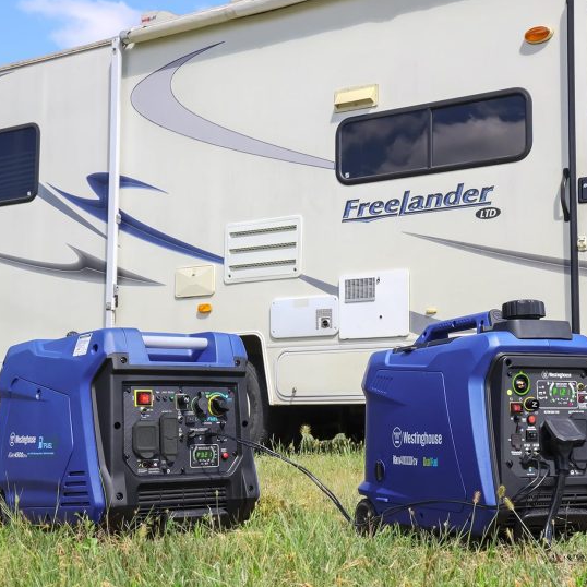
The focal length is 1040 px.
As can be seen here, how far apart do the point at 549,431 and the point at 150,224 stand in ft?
15.2

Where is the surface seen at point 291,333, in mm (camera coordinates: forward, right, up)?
(6952, -11, -265)

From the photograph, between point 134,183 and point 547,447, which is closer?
point 547,447

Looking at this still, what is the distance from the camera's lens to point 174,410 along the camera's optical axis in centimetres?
397

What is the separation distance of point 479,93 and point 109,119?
288 centimetres

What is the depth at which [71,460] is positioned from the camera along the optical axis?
3793 millimetres

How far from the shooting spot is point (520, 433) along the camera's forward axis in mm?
3520

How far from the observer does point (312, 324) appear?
22.5 ft

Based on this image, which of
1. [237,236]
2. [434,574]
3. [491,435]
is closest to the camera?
[434,574]

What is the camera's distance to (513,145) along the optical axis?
6320mm

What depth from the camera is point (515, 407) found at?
352 centimetres

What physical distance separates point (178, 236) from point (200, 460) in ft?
12.0

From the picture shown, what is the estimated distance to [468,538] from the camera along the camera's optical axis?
342 cm

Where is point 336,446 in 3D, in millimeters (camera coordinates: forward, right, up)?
(7490, 309, -1100)

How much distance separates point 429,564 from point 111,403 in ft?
4.96

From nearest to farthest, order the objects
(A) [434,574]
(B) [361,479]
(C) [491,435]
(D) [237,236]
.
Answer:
(A) [434,574] → (C) [491,435] → (B) [361,479] → (D) [237,236]

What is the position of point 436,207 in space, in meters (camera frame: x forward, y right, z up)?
(6.52, 0.90, 0.53)

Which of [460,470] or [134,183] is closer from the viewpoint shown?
[460,470]

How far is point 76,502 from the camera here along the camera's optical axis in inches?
147

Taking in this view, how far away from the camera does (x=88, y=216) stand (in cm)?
783

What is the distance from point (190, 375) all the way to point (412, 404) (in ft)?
2.89

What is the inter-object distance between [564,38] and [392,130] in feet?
3.97

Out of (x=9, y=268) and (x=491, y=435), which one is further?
(x=9, y=268)
